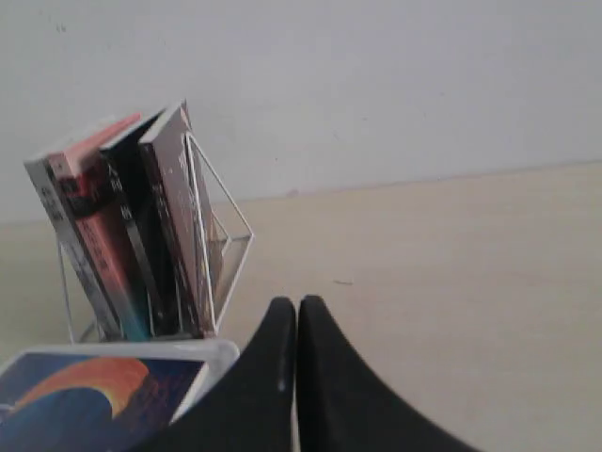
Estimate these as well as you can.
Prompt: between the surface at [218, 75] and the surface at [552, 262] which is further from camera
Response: the surface at [218, 75]

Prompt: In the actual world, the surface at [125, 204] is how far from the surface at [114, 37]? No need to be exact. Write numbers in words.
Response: thirty-seven centimetres

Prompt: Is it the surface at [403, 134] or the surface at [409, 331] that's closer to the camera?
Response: the surface at [409, 331]

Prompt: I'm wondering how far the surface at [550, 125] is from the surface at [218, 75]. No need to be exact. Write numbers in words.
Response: forty-four centimetres

